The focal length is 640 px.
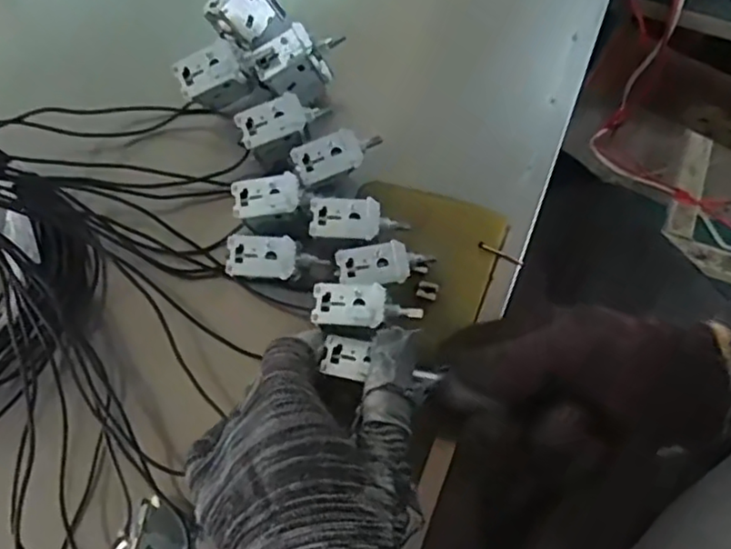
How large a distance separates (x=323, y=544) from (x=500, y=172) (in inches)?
21.27

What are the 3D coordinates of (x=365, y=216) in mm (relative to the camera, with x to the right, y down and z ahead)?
(0, -32, 360)

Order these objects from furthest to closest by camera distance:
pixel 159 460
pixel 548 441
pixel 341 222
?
pixel 159 460 > pixel 341 222 > pixel 548 441

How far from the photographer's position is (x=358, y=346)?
0.34 m

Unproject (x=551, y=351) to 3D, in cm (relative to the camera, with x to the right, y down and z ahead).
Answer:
(9.2, 3.8, 31.9)

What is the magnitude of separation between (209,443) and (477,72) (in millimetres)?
475

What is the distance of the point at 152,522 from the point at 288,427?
12.5 centimetres

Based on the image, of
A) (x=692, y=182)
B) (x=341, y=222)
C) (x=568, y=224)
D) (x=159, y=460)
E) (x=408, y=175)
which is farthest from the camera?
(x=692, y=182)

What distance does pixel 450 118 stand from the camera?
70.0 centimetres

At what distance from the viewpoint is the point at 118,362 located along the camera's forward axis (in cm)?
42.3

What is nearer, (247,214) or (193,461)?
(193,461)

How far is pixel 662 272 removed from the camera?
55.7cm

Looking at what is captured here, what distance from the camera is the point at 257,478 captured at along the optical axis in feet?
0.93

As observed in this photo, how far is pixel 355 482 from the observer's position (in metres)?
0.28

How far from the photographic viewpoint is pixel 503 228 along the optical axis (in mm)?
419

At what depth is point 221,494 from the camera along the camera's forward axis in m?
0.30

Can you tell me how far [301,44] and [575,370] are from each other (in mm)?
240

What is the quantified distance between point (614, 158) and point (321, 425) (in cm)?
111.8

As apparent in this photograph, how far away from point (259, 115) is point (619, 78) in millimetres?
495

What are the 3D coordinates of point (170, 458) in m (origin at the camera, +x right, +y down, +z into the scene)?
(-0.126, 0.119, 0.415)

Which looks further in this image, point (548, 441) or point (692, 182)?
point (692, 182)

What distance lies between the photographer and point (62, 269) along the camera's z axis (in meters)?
0.41

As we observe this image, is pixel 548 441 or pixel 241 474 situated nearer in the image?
pixel 241 474
